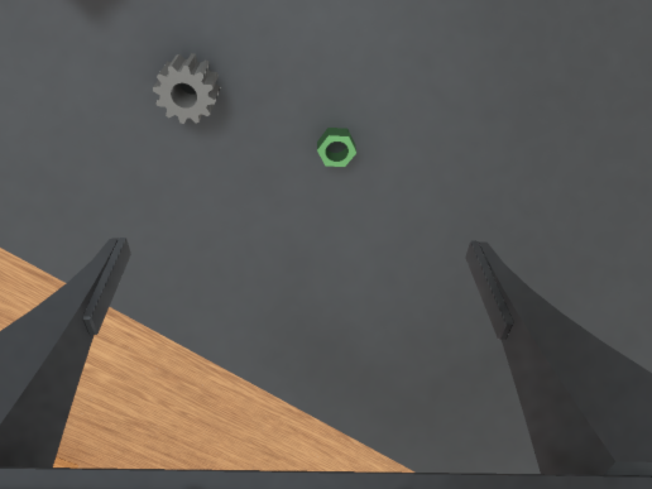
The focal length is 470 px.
### The nut seen at (336, 157) from the gear seen at (181, 97), distance? I need it in centimeters. A rough figure will do. Return JSON.
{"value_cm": 9}

### What's the distance from my viewpoint to the gear seen at (181, 97)? I need it in centimeters. A rough figure will do. Return JSON.
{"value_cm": 24}

### Length of the straight line joining pixel (501, 455) and pixel (134, 195)? I need it in centimeters. A rough figure will do. Return JSON.
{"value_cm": 44}

### depth of the nut seen at (336, 157)
I need it in centimeters. A rough figure will do. Return JSON.
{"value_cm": 27}

### For pixel (158, 235) and pixel (402, 80), how much farther from the camera is the first? I need it in centimeters. A rough figure will do. Return JSON.
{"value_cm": 6}

### Pixel (134, 195) and pixel (501, 455): which one is nearer to the camera? Return JSON.
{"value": "pixel (134, 195)"}

### What's the camera's distance to pixel (348, 349)? I need it in centimeters. A rough figure will do. Return JSON.
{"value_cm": 39}

